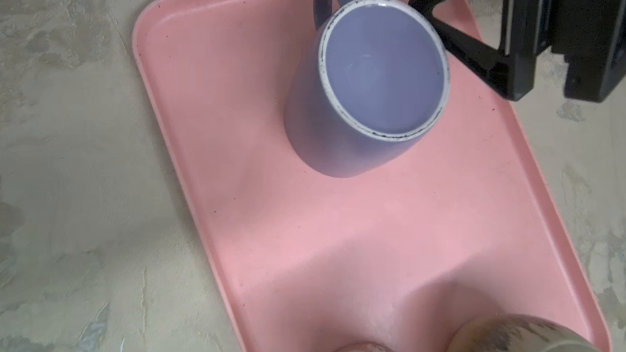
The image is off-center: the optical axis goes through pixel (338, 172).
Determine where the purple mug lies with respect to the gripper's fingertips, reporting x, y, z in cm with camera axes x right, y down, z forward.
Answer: (2.7, -8.9, 7.9)
